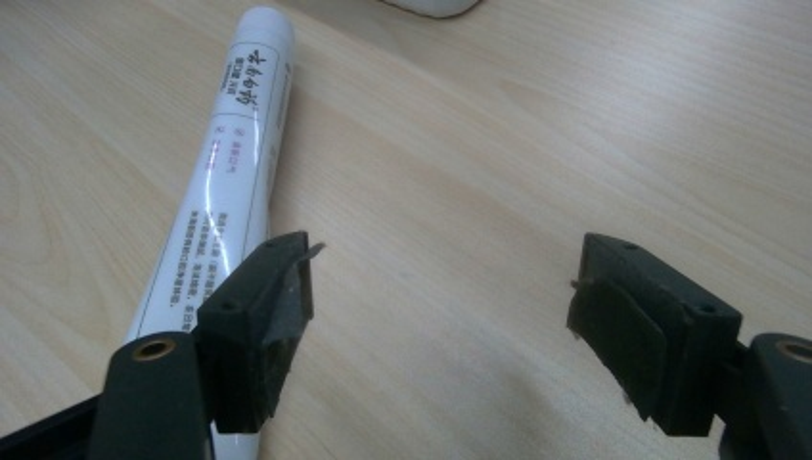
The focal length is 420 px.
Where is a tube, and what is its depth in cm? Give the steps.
Location: (219, 232)
Edges: (193, 172), (267, 198)
Apparent span = √((267 - 193)² + (198 - 172)²) = 78 px
Physical span ≈ 2.7 cm
Depth = focal length × physical span / apparent span = 420 × 2.7 / 78 = 14.5 cm
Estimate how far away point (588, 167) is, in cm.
17.7
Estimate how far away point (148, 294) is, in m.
0.126
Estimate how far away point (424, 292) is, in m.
0.148
